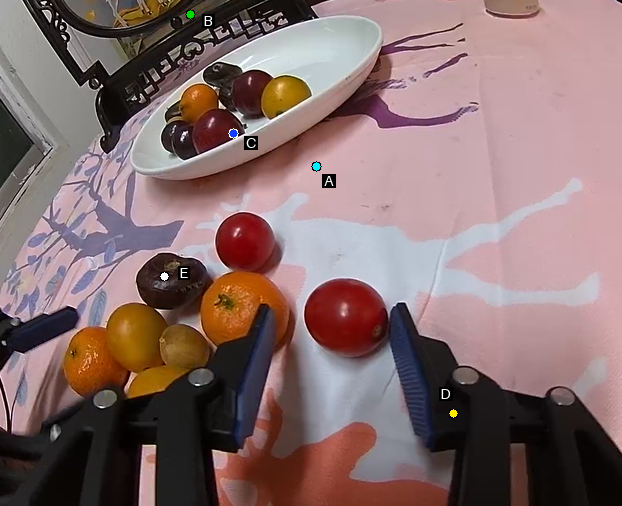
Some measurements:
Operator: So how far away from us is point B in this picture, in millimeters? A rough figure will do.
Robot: 1020 mm.
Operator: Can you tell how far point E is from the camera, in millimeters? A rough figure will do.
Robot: 163 mm.
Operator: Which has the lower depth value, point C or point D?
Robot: Point D.
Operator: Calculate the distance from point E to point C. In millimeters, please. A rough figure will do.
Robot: 112 mm.
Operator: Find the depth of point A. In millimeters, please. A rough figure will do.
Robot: 206 mm.
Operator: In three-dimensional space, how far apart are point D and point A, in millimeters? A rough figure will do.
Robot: 169 mm.
